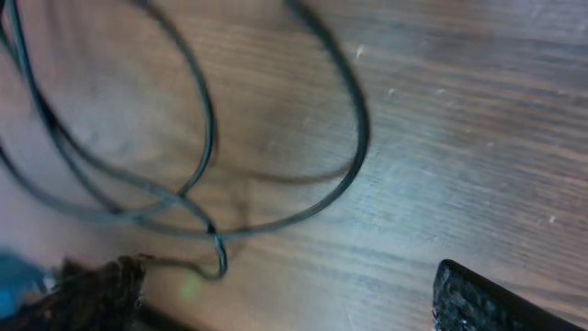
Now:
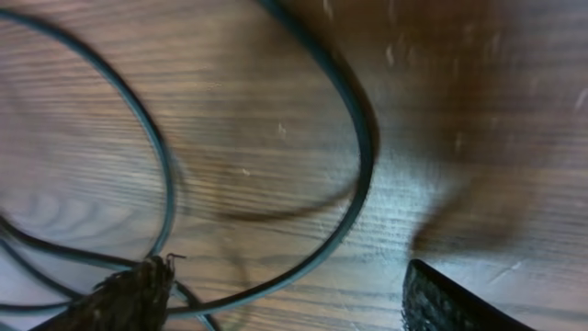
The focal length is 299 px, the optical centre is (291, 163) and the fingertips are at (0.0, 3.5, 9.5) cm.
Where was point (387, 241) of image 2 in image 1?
[359, 209]
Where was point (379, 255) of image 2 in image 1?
[352, 218]
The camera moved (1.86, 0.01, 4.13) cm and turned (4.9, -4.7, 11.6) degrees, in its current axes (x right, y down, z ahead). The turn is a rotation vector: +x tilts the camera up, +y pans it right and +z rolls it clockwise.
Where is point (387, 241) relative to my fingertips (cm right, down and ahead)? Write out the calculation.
In image 1: (359, 209)
Lens distortion: small
Without the rotation = (359, 209) rotated by (-4.9, 4.7, -11.6) degrees = (397, 219)
Shift in y = 219 − 241 = -22 px
Pixels from centre = 219 − 163 = 56 px
Depth = (focal length × move down − pixels from centre × move ahead) ÷ shift = (299 × 0.01 − 56 × 4.13) ÷ (-22) = (2.99 − 231.28) ÷ (-22) = -228.29 ÷ (-22) = 10.4 cm
Right of the camera = (x − centre x) × depth ÷ focal length = (387 − 291) × 10.4 ÷ 299 = 3.3 cm
Down from the camera = (y − centre y) × depth ÷ focal length = (241 − 163) × 10.4 ÷ 299 = 2.7 cm
Offset = (right, down, depth) − fingertips = (3.3, 2.7, 10.4) − (0.0, 3.5, 9.5) = (3.3, -0.8, 0.9) cm
Between the fingers? maybe
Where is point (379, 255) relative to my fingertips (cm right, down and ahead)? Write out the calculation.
In image 1: (352, 218)
Lens distortion: small
Without the rotation = (352, 218) rotated by (-4.9, 4.7, -11.6) degrees = (392, 230)
Shift in y = 230 − 255 = -25 px
Pixels from centre = 230 − 163 = 67 px
Depth = (focal length × move down − pixels from centre × move ahead) ÷ shift = (299 × 0.01 − 67 × 4.13) ÷ (-25) = (2.99 − 276.71) ÷ (-25) = -273.72 ÷ (-25) = 10.9 cm
Right of the camera = (x − centre x) × depth ÷ focal length = (379 − 291) × 10.9 ÷ 299 = 3.2 cm
Down from the camera = (y − centre y) × depth ÷ focal length = (255 − 163) × 10.9 ÷ 299 = 3.4 cm
Offset = (right, down, depth) − fingertips = (3.2, 3.4, 10.9) − (0.0, 3.5, 9.5) = (3.2, -0.1, 1.4) cm
Between the fingers? maybe
